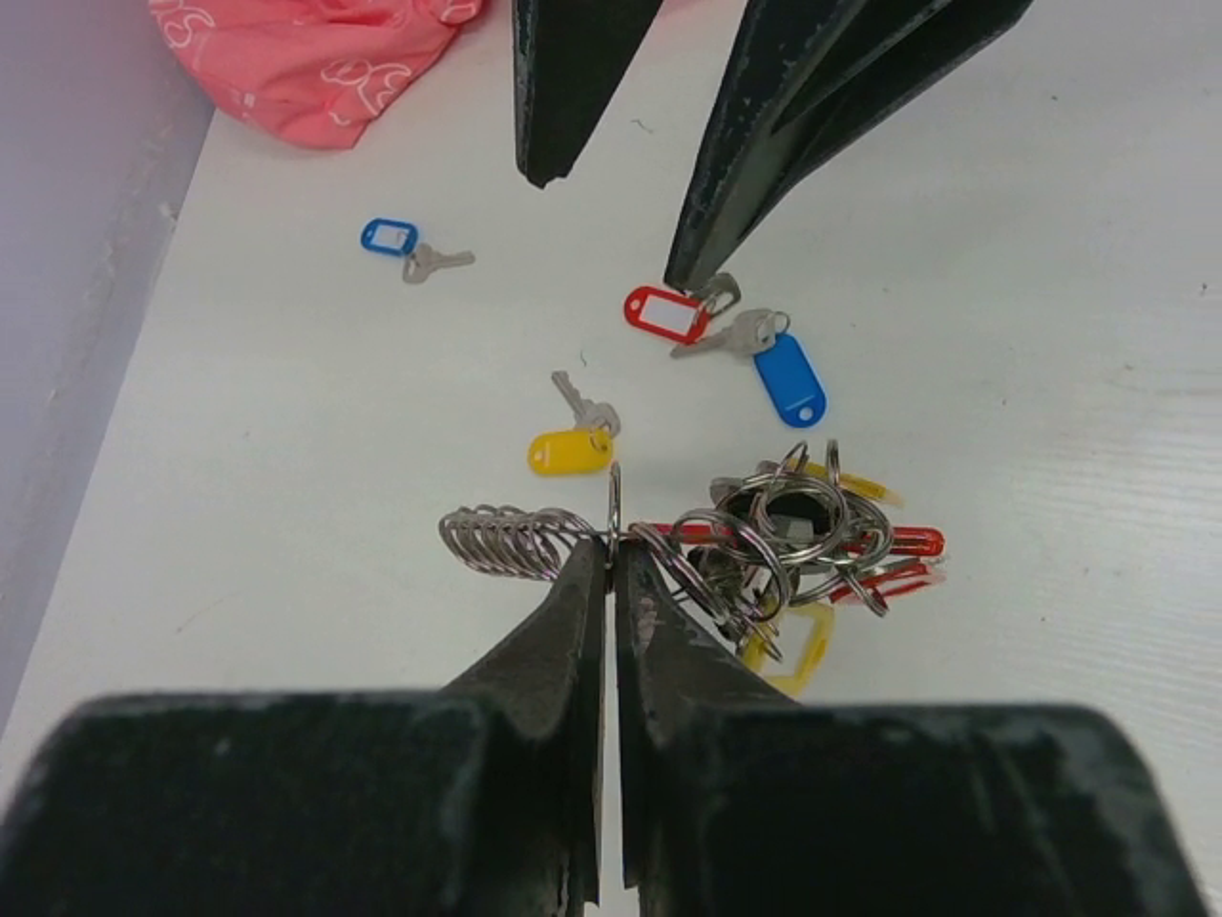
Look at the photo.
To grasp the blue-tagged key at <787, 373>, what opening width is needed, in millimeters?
Best guess: 22 millimeters.
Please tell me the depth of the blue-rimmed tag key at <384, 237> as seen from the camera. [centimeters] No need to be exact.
The blue-rimmed tag key at <384, 237> sits about 47 centimeters away.
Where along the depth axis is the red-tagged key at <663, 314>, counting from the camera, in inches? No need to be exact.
15 inches, roughly.
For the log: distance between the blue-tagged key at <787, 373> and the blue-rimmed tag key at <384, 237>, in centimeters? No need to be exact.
roughly 28 centimeters
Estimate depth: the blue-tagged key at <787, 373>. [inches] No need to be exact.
13 inches.
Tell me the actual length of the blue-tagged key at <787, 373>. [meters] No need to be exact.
around 0.04 meters
